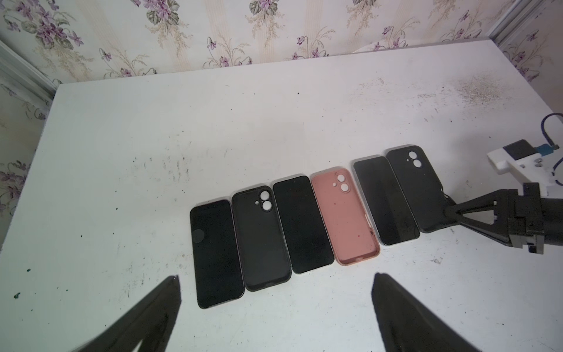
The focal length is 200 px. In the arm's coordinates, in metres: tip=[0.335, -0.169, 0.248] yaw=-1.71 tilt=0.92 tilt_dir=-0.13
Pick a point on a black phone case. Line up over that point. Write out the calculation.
Black phone case: pixel (264, 258)
Where the gripper would land: (276, 280)
Offset right in the picture ≈ -0.019 m
Offset up in the picture ≈ 0.030 m
Picture right, in the arm's axes = (cos(yaw), sin(yaw)) = (cos(-1.71), sin(-1.71)) = (-0.139, -0.990)
Picture up, in the arm's axes = (-sin(yaw), cos(yaw)) = (0.990, -0.139)
Move = offset right · picture right + offset up · picture up = -0.019 · (-0.139, -0.990) + 0.030 · (0.990, -0.139) = (0.032, 0.015) m
Target = tip + move = (0.335, -0.169) + (0.032, 0.015) = (0.367, -0.154) m
Distance to move = √(0.032² + 0.015²) = 0.035 m
Lined up before the move (within 0.02 m)? 0.035 ≥ 0.02, so no
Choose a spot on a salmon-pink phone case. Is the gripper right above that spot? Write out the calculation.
Salmon-pink phone case: pixel (350, 231)
Where the gripper would land: (276, 280)
Offset right in the picture ≈ 0.127 m
Offset up in the picture ≈ 0.068 m
Picture right, in the arm's axes = (cos(yaw), sin(yaw)) = (cos(-1.71), sin(-1.71)) = (-0.139, -0.990)
Picture up, in the arm's axes = (-sin(yaw), cos(yaw)) = (0.990, -0.139)
Move = offset right · picture right + offset up · picture up = 0.127 · (-0.139, -0.990) + 0.068 · (0.990, -0.139) = (0.050, -0.135) m
Target = tip + move = (0.335, -0.169) + (0.050, -0.135) = (0.385, -0.304) m
Distance to move = √(0.050² + (-0.135)²) = 0.144 m
Lined up (within 0.02 m)? 0.144 ≥ 0.02, so no
